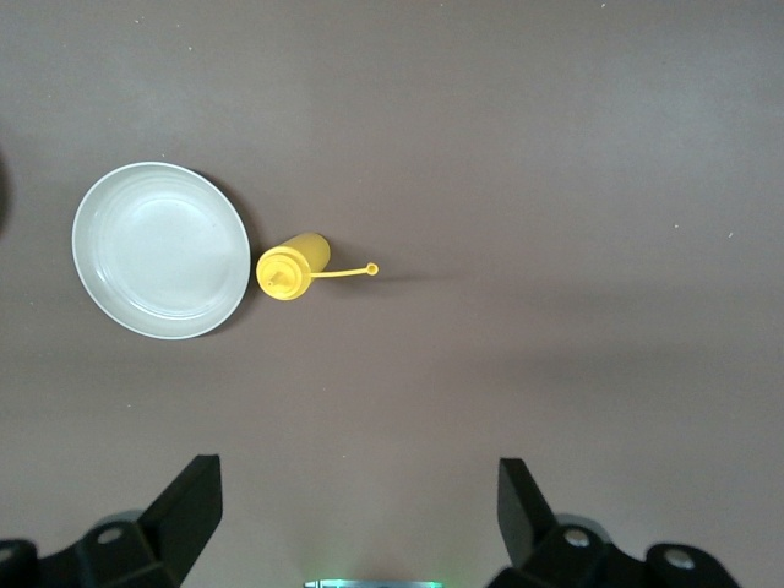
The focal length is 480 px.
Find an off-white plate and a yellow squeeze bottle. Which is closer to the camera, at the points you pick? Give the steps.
Off-white plate: at (162, 250), depth ≈ 53.9 cm
Yellow squeeze bottle: at (287, 270), depth ≈ 39.9 cm
Depths: 39.9 < 53.9
Closer to the camera: yellow squeeze bottle
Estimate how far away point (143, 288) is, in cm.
54.9
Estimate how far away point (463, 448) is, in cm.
60.5
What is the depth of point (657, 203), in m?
0.531
